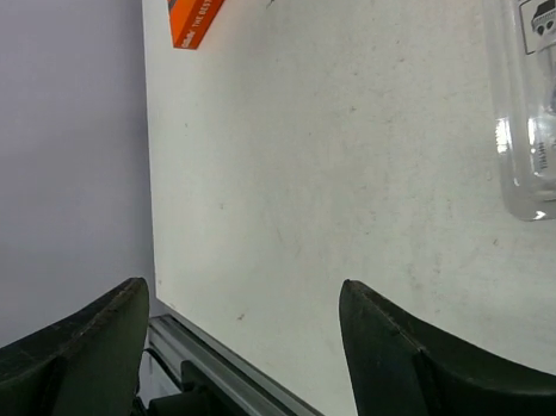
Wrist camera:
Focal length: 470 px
**What's the camera-distance offset of the surface at (400, 81) beyond the surface at (54, 377)?
A) 8.2 centimeters
B) 30.5 centimeters
C) 15.8 centimeters
D) 58.9 centimeters**
C

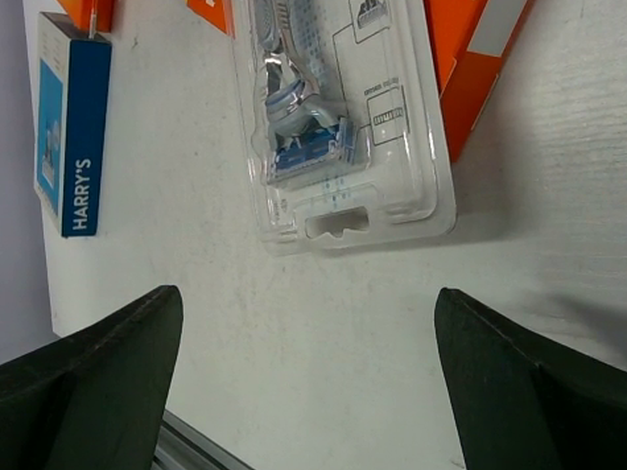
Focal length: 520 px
**What's the camera-distance offset of the surface at (309, 226) beyond the surface at (508, 351)?
A) 19.9 centimeters
B) 36.4 centimeters
C) 66.6 centimeters
D) 10.9 centimeters**
D

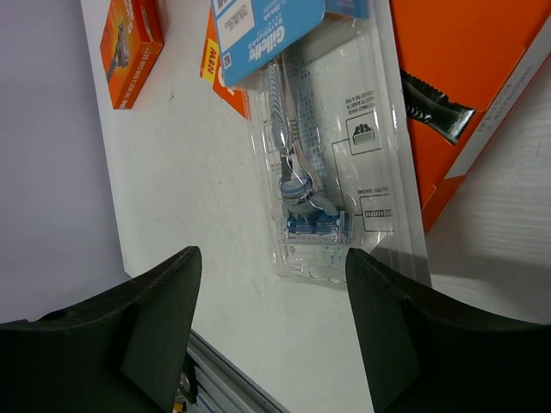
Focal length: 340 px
**What's the camera-distance offset of the surface at (342, 53) beyond the surface at (389, 361)?
A) 8.6 centimeters
B) 4.7 centimeters**
B

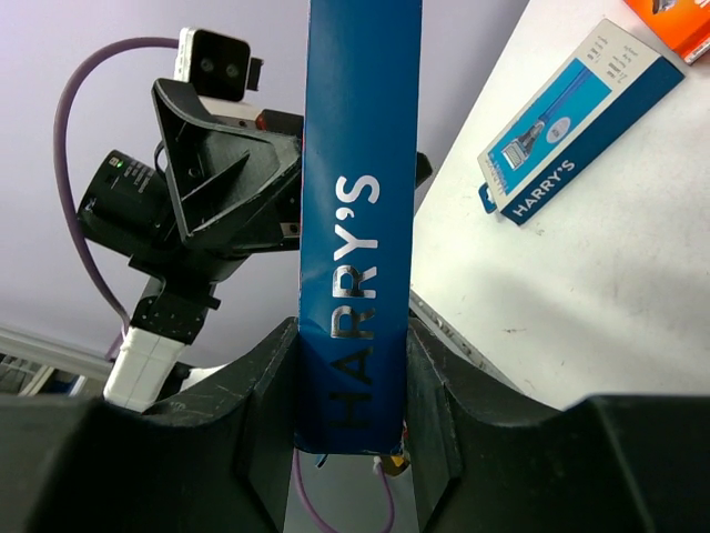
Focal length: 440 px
**What's the camera-distance offset of the surface at (277, 50) beyond the surface at (307, 384)?
A) 50.7 centimeters
B) 28.0 centimeters**
A

